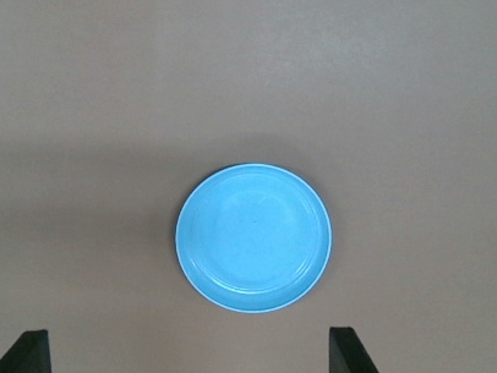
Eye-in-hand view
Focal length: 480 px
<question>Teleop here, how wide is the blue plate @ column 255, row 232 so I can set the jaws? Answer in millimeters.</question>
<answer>197 millimeters.</answer>
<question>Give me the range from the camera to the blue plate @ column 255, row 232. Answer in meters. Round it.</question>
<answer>0.62 meters.</answer>
